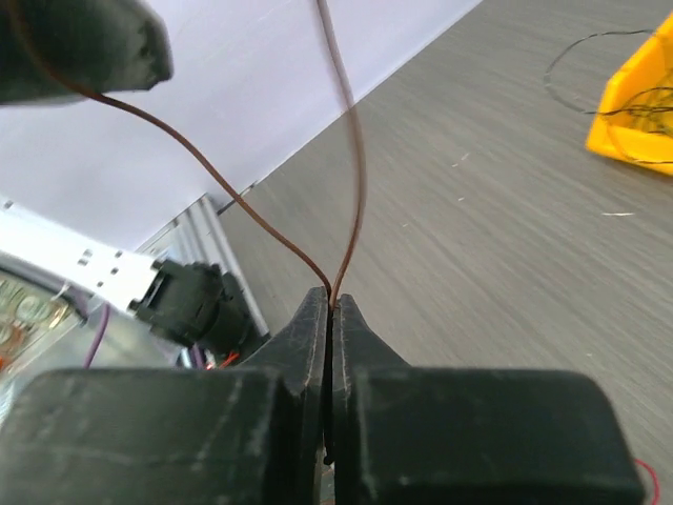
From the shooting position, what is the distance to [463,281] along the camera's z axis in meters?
0.43

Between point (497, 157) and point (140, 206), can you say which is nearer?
point (497, 157)

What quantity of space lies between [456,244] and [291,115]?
1.325 ft

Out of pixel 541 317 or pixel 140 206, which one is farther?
pixel 140 206

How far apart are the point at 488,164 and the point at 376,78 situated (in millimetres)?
304

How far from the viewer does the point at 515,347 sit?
0.38m

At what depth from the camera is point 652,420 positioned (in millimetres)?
308

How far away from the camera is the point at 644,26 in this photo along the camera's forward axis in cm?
49.7

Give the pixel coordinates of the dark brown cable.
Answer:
(361, 179)

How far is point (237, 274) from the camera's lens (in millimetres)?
596

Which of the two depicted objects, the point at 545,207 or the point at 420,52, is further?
the point at 420,52

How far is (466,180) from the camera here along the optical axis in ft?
1.64

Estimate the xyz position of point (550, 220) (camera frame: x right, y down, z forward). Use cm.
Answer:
(22.0, -3.3, 42.5)

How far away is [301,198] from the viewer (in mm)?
621

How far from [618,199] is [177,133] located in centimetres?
60.1

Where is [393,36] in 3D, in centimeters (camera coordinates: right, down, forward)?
(9.5, -36.9, 70.0)

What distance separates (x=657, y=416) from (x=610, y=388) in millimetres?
33

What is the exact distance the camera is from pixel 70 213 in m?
0.66
